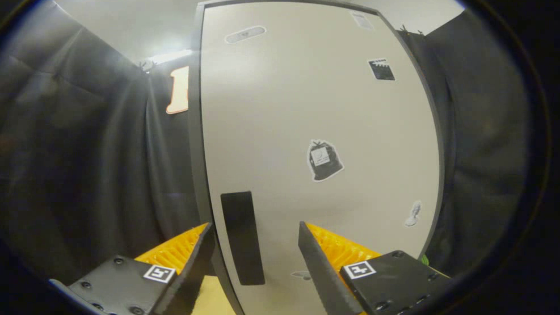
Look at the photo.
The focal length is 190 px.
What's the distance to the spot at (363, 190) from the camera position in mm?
197

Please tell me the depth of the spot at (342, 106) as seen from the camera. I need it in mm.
186

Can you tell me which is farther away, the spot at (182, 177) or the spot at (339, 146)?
spot at (182, 177)

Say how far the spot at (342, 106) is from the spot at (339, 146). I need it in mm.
49

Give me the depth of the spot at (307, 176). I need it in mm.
182

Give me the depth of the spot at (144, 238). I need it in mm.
603

